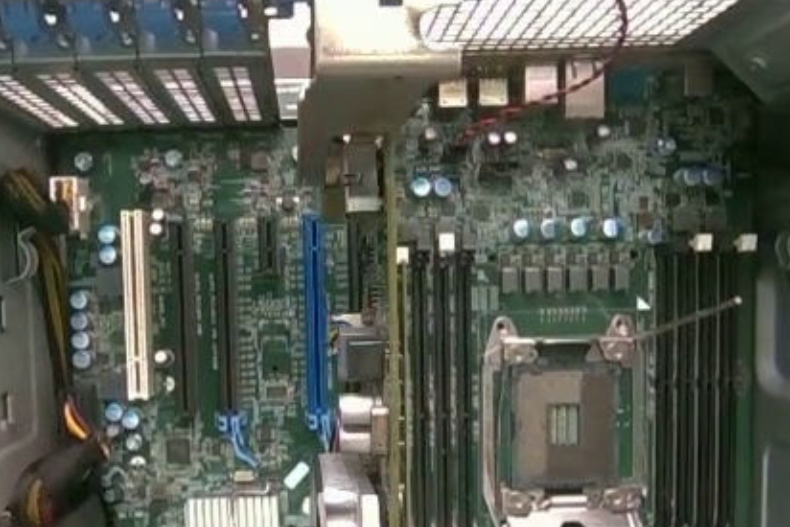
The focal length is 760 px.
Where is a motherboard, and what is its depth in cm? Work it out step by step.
Pixel: (570, 255)
Edge pixels: (71, 364), (748, 364)
Apparent size = 748 - 71 = 677 px
True size ≈ 31.6 cm
Depth = focal length · true size / apparent size = 760 · 31.6 / 677 = 35.5 cm
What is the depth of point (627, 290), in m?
0.35
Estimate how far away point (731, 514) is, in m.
0.35
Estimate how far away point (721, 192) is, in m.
0.35
